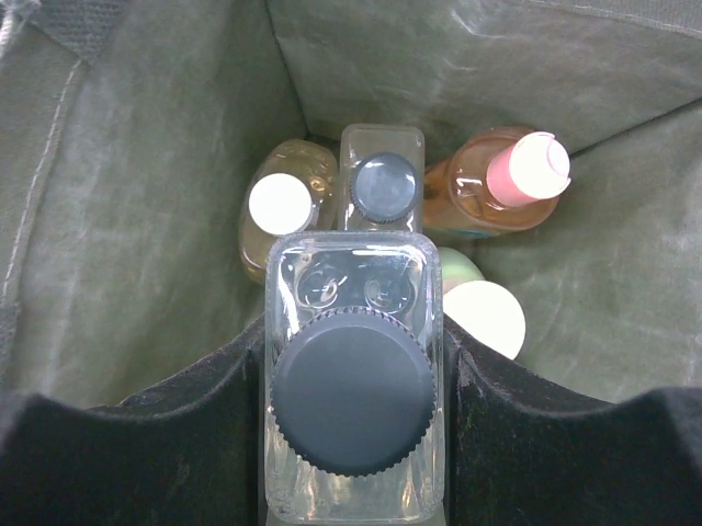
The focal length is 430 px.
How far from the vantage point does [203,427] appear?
0.207 ft

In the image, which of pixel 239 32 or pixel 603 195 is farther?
pixel 603 195

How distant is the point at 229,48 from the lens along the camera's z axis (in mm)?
196

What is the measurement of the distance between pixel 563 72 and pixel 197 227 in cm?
18.7

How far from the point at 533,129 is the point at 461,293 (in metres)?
0.103

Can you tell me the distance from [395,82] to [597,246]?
14.2 cm

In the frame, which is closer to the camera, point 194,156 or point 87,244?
point 87,244

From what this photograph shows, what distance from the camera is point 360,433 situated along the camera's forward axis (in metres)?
0.087

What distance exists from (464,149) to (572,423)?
21.3 cm

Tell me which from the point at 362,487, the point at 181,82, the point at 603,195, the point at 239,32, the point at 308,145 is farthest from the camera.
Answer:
the point at 308,145

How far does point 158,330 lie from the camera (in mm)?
206

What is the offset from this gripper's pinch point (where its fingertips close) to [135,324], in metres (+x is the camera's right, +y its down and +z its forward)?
(-0.094, 0.008, 0.034)

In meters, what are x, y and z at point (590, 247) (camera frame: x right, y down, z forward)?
(0.123, -0.012, 0.227)

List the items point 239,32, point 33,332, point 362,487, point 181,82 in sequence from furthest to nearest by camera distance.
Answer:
1. point 239,32
2. point 181,82
3. point 33,332
4. point 362,487

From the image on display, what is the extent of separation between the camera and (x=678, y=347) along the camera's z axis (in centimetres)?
15.8

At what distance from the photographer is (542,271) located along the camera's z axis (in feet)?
0.898

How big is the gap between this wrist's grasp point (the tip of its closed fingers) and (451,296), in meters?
0.084

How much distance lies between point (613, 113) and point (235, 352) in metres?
0.198

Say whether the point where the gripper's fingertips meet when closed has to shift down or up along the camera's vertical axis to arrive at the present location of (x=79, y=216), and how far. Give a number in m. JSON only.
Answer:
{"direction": "up", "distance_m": 0.033}

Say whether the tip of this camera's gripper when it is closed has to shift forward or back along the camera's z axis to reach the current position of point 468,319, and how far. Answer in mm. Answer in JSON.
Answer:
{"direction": "forward", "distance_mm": 66}

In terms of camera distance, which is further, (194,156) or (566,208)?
(566,208)

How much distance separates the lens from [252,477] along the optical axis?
91 mm

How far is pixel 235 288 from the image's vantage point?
314 mm

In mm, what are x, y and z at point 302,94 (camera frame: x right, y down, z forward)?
(-38, -119, 294)

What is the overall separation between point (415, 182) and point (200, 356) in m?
0.171

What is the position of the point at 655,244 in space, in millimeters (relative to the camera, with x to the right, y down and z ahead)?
(123, -10, 176)

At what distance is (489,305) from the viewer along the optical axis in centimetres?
21.5
